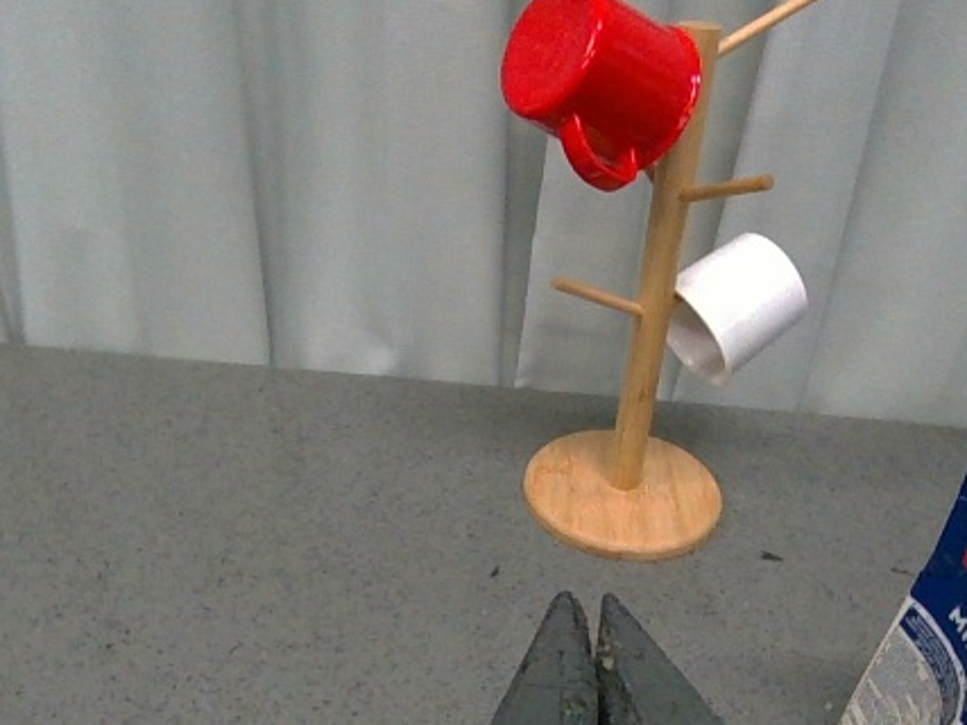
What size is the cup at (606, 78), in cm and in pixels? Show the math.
True span ~ 9.3 cm
Edge pixels: (531, 6), (674, 144)
Span in pixels = sqrt((674 - 531)**2 + (144 - 6)**2) = 199 px
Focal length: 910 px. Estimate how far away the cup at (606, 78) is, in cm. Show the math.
Distance = focal length * true span / span in pixels = 910 * 9.3 / 199 = 42.5 cm
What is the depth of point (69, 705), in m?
0.436
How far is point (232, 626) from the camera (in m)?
0.487
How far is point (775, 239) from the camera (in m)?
0.632
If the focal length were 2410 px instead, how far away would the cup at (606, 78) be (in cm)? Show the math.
Distance = focal length * true span / span in pixels = 2410 * 9.3 / 199 = 112.6 cm
